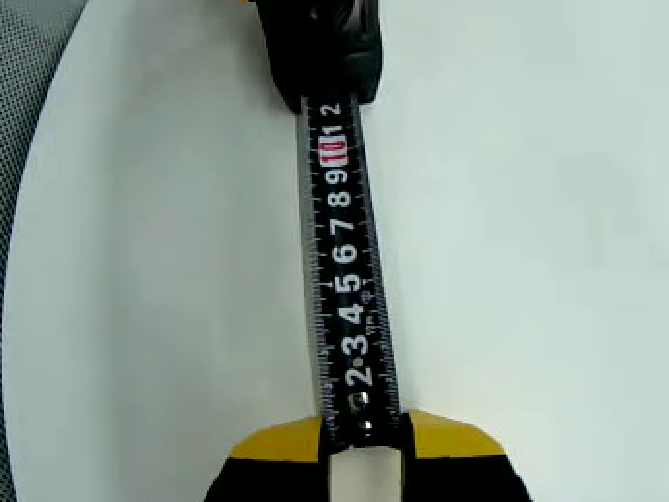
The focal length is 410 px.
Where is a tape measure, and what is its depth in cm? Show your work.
Location: (350, 322)
Edges: (307, 276), (380, 267)
Size in the image = sqrt((380 - 307)**2 + (276 - 267)**2) = 74 px
Real size ~ 2.4 cm
Distance = focal length * real size / size in the image = 410 * 2.4 / 74 = 13.3 cm
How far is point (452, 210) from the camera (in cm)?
15.1
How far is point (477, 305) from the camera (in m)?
0.138
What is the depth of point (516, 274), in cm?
14.1
